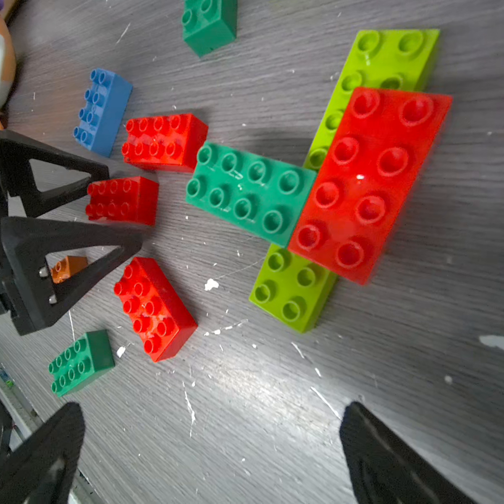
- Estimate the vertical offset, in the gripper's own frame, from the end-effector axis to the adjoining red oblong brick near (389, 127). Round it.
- Up 3 in.
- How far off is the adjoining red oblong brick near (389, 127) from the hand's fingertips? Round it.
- About 4 in.
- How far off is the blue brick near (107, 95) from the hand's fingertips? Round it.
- About 10 in.
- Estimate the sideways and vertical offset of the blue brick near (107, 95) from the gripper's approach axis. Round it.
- Left 4 in and up 4 in.
